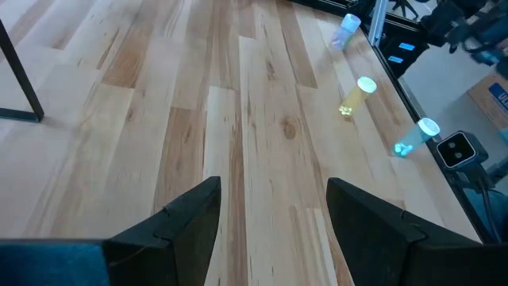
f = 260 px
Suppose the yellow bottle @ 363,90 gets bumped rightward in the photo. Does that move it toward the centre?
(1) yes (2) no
2
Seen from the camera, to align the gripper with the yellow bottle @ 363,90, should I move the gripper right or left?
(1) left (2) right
2
